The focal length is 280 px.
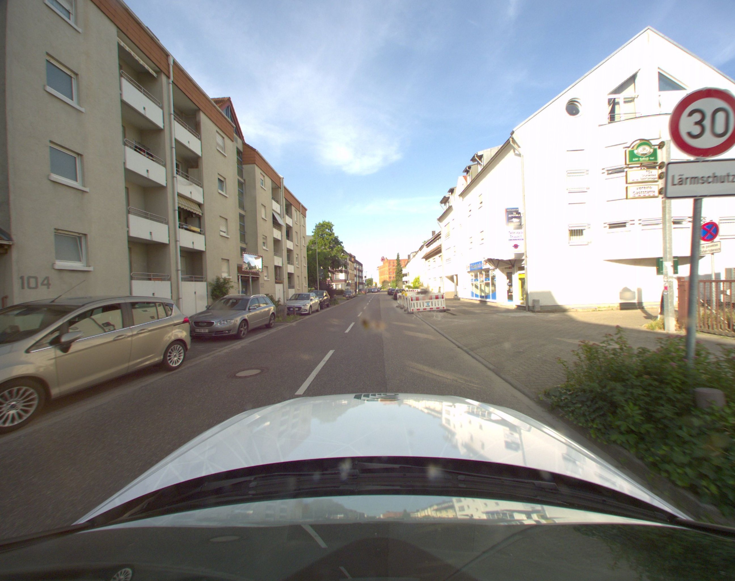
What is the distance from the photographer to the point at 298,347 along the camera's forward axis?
757 centimetres

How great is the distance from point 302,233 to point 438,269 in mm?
19040

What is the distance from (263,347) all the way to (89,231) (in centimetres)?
812

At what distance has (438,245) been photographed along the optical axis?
35945 millimetres

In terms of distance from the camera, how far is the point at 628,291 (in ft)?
46.4

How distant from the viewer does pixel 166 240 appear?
13.3 meters

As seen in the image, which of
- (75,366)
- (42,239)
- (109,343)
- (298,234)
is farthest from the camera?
(298,234)

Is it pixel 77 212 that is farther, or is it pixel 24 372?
pixel 77 212

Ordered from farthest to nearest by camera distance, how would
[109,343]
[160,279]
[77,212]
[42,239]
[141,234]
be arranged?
[160,279]
[141,234]
[77,212]
[42,239]
[109,343]

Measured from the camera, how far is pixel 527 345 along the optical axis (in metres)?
6.75

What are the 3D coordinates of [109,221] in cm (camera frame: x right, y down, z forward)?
(-1009, -256, 1053)

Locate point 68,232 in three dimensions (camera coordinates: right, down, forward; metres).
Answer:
(-10.12, -1.85, 9.15)

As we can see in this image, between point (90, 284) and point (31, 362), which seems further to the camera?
point (90, 284)

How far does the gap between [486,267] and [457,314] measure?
23.8 ft

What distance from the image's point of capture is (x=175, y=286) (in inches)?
544

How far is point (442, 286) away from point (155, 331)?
32.6 m

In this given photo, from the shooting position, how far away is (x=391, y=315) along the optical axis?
1580cm

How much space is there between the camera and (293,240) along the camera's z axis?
110ft

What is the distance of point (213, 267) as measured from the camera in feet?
56.2

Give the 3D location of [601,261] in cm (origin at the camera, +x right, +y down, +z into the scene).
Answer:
(1175, -138, 1412)

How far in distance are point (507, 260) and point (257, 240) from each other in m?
19.4

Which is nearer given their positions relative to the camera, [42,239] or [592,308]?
[42,239]

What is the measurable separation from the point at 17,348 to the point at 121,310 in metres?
1.61
